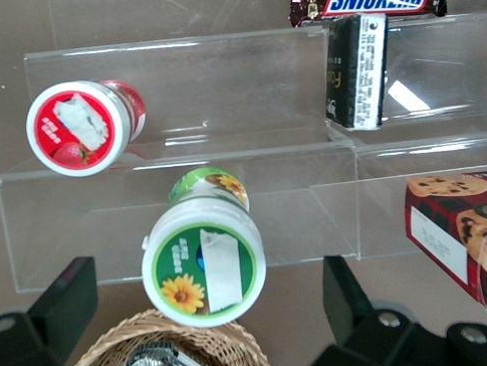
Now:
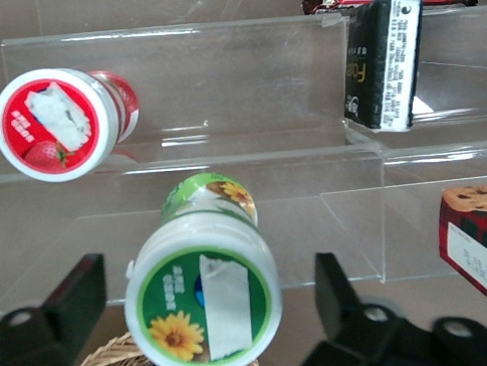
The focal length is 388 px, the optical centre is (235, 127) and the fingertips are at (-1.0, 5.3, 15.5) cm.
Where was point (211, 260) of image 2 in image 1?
[209, 233]
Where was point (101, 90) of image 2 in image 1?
[116, 99]
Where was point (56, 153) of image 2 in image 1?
[79, 152]
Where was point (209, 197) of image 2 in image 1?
[207, 186]
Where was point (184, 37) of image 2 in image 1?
[184, 49]
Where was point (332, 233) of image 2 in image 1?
[314, 218]
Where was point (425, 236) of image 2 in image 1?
[395, 220]
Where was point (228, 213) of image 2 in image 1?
[222, 198]
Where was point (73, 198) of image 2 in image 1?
[93, 190]
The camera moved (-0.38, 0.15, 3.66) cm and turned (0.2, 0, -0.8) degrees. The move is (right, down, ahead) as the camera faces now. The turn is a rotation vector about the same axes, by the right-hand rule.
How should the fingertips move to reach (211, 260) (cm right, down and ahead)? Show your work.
Match in image 1: (209, 233)
Lens distortion: small
Corrected for the turn = (209, 233) rotated by (-0.2, 0, 0.8) degrees = (207, 234)
Parallax in y = 234 - 260 = -26 px
Pixels from centre = 234 - 127 = 107 px
Depth = (focal length · move down - pixels from centre · move ahead) / parallax = (388 · 0.15 - 107 · 3.66) / (-26) = (58.2 - 391.62) / (-26) = -333.42 / (-26) = 12.8 cm
Right of the camera = (x - centre x) · depth / focal length = (211 - 235) · 12.8 / 388 = -0.8 cm
Down from the camera = (y - centre y) · depth / focal length = (260 - 127) · 12.8 / 388 = 4.4 cm
Offset = (right, down, depth) - fingertips = (-0.8, 4.4, 12.8) - (-1.0, 5.3, 15.5) = (0.2, -0.9, -2.7) cm
If I closed now, would that point be between the fingertips? maybe
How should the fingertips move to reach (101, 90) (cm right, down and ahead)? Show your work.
Match in image 1: (116, 99)
Lens distortion: small
Corrected for the turn = (116, 99) rotated by (-0.2, 0, 0.8) degrees = (116, 99)
Parallax in x = 116 - 101 = 15 px
Pixels from centre = 116 - 235 = -119 px
Depth = (focal length · move right - pixels from centre · move ahead) / parallax = (388 · (-0.38) - (-119) · 3.66) / 15 = (-147.44 - (-435.54)) / 15 = 288.1 / 15 = 19.2 cm
Right of the camera = (x - centre x) · depth / focal length = (101 - 235) · 19.2 / 388 = -6.6 cm
Down from the camera = (y - centre y) · depth / focal length = (90 - 127) · 19.2 / 388 = -1.8 cm
Offset = (right, down, depth) - fingertips = (-6.6, -1.8, 19.2) - (-1.0, 5.3, 15.5) = (-5.6, -7.1, 3.7) cm
If I closed now, would that point be between the fingertips? no
